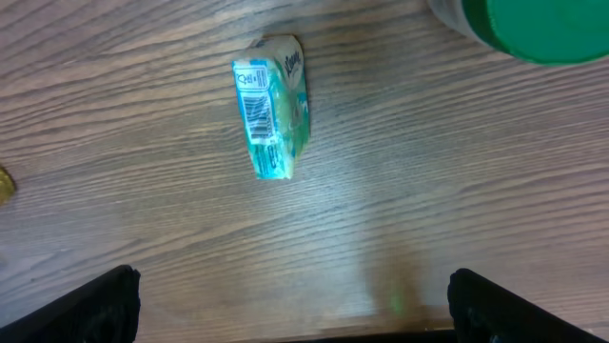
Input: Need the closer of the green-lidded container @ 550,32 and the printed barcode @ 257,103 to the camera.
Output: The green-lidded container.
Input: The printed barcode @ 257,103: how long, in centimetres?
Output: Roughly 2.7 centimetres.
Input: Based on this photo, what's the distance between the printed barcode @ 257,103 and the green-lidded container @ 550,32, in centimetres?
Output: Roughly 12.2 centimetres.
